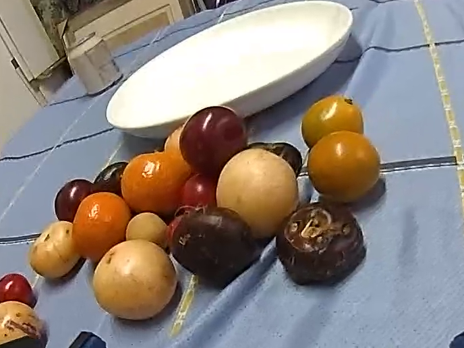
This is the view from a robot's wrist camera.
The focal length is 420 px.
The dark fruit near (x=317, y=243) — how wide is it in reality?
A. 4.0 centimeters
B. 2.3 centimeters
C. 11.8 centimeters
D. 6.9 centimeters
A.
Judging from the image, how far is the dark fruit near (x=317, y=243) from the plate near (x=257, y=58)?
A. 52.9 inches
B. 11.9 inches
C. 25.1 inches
B.
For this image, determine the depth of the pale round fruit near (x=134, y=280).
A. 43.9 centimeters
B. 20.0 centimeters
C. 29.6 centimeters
B.
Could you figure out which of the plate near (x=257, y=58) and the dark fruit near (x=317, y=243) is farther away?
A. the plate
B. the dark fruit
A.
